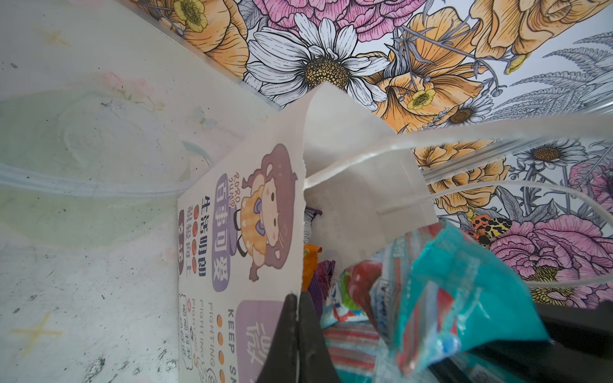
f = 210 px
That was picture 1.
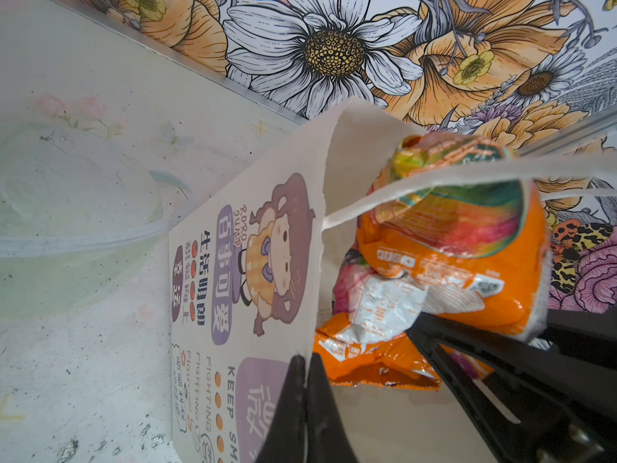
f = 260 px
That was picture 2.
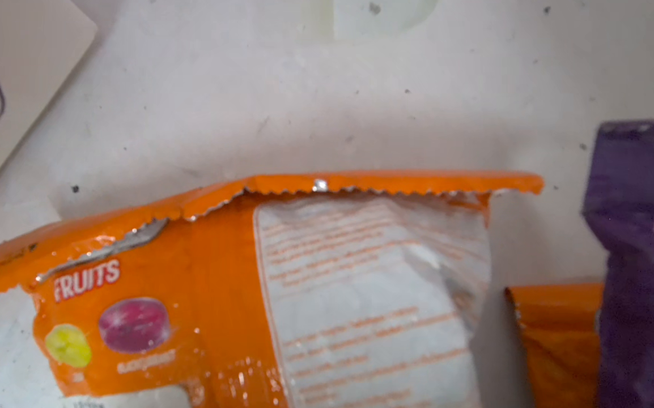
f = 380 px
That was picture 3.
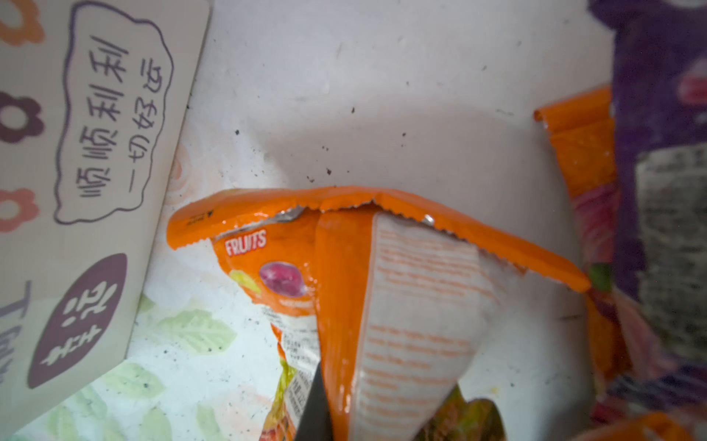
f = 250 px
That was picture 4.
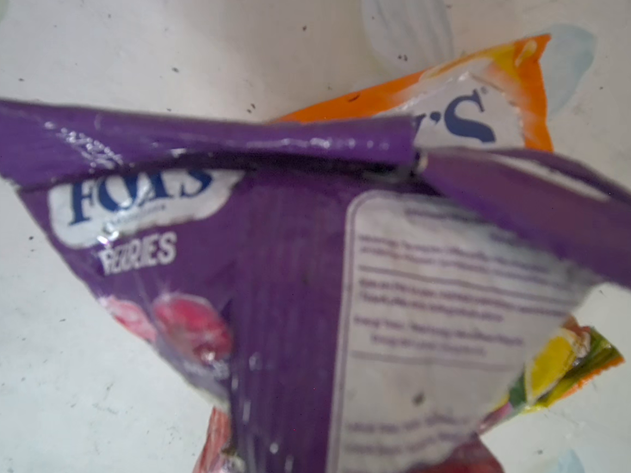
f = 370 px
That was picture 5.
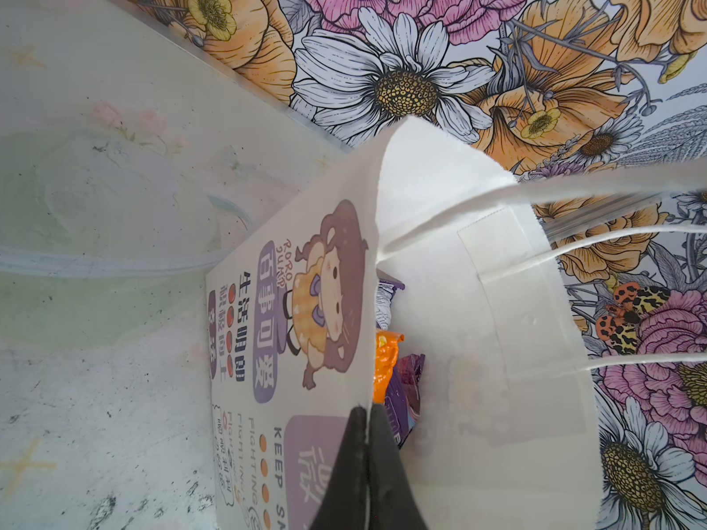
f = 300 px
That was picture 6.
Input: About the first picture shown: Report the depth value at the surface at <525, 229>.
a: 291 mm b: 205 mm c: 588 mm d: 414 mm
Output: c
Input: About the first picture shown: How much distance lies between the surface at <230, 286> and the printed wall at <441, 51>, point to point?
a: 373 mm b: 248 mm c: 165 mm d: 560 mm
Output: d
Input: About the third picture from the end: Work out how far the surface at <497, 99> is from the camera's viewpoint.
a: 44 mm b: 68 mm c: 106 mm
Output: c
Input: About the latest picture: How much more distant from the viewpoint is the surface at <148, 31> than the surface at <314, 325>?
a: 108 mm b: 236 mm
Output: b
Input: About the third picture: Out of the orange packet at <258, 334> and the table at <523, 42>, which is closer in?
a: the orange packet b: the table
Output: a
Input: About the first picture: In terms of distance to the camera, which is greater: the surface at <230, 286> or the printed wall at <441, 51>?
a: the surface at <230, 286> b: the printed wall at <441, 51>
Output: b
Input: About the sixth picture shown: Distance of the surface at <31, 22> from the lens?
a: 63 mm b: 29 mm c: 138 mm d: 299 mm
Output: d
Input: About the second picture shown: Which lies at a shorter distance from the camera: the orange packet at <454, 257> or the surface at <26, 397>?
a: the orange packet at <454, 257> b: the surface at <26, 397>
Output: a
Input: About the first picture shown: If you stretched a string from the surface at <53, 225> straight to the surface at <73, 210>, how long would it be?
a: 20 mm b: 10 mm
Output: a
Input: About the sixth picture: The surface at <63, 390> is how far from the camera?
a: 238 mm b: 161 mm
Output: a
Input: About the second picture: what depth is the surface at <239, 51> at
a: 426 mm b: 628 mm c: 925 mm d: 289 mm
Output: a
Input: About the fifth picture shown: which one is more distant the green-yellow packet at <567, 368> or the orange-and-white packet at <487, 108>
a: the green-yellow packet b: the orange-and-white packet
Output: a
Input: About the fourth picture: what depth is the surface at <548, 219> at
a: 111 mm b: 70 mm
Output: a
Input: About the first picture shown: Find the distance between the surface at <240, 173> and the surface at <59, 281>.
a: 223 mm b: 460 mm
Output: a
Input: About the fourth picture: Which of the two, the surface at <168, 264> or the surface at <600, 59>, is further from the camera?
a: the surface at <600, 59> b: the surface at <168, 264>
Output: b
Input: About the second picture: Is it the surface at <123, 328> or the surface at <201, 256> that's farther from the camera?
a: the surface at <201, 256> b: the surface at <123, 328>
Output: b
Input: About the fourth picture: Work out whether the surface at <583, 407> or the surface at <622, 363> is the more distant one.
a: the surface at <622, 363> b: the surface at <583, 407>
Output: b
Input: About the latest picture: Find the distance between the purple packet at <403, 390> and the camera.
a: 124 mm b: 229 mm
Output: b
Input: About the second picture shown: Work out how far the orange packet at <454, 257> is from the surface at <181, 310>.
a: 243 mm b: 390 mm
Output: a
